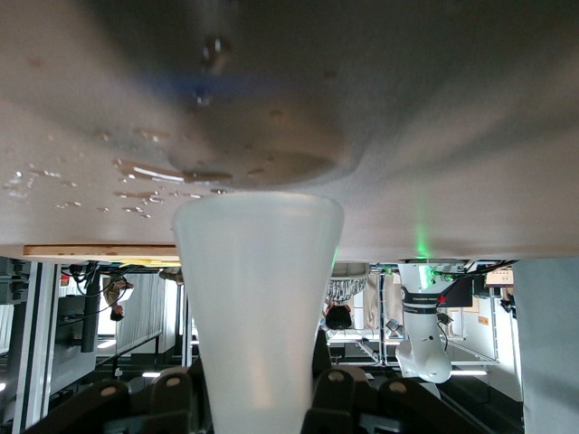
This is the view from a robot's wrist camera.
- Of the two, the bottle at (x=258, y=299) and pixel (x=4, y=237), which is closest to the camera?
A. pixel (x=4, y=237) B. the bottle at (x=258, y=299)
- B
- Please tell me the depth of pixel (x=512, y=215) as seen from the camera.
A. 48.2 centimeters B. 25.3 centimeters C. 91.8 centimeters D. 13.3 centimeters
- B
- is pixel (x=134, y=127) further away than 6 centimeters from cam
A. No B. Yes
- B
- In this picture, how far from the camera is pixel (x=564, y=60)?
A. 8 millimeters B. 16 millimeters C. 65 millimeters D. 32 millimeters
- C
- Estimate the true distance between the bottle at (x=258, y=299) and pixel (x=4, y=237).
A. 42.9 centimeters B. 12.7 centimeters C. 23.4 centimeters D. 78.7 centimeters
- A
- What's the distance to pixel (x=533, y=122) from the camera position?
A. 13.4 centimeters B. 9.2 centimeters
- B
